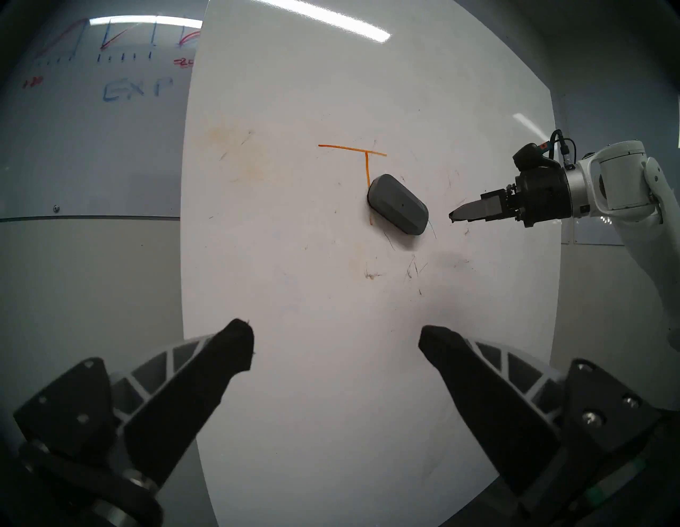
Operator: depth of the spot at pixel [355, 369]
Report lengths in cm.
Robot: 41.2 centimetres, roughly.
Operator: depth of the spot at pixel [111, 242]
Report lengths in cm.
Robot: 45.0 centimetres, roughly.
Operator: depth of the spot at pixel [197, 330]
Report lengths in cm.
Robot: 29.0 centimetres, roughly.
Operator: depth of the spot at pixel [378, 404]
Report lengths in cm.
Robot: 44.4 centimetres, roughly.
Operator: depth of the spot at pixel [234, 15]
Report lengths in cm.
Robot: 27.8 centimetres, roughly.
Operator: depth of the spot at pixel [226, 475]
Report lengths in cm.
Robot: 30.9 centimetres, roughly.
